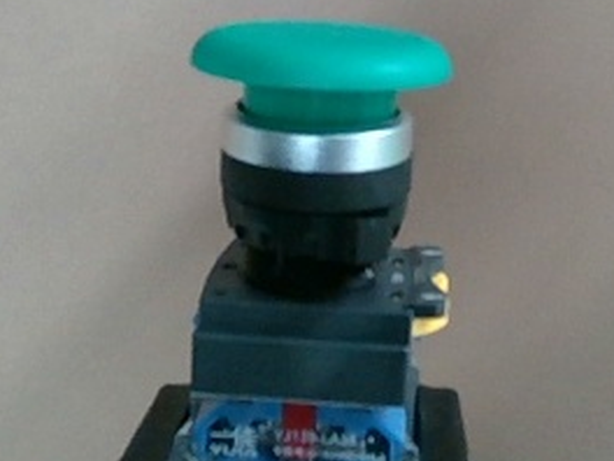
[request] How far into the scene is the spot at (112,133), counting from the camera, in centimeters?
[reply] 36.6
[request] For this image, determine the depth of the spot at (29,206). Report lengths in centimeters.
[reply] 37.9
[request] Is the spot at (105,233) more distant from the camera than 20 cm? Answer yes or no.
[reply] yes
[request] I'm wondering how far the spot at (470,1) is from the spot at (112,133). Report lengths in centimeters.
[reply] 15.2
